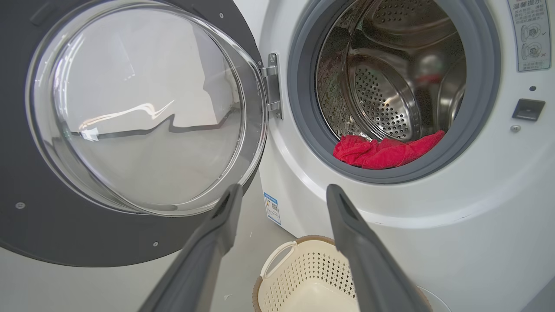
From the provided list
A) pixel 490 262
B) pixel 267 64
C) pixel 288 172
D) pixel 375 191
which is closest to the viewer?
pixel 490 262

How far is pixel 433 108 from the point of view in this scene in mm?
580

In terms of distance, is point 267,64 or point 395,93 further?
point 395,93

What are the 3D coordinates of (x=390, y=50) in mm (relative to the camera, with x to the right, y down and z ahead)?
(328, -359, 610)

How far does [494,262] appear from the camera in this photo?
284 millimetres

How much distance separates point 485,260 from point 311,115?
1.318ft

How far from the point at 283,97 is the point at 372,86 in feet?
1.259

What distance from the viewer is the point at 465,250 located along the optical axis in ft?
1.019

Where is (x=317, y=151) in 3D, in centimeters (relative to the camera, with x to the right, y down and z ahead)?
(9.0, -4.8, 48.0)

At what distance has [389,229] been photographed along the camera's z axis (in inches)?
15.61

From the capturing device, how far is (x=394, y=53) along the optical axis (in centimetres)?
60.5

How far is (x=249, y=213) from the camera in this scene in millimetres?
852

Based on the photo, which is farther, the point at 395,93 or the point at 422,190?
the point at 395,93

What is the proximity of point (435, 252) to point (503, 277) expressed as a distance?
88 mm

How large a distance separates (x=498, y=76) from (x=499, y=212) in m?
0.167

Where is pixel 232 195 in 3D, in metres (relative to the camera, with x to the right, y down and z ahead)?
(-0.021, 0.010, 0.096)

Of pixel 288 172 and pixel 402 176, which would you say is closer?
pixel 402 176

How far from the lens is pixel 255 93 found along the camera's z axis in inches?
18.09

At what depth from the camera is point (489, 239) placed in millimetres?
280

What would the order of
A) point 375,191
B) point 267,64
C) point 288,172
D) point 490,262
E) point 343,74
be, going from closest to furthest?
point 490,262 < point 375,191 < point 267,64 < point 288,172 < point 343,74

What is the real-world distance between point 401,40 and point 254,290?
73.1cm

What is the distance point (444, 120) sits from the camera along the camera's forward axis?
570mm

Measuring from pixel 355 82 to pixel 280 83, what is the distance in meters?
0.393
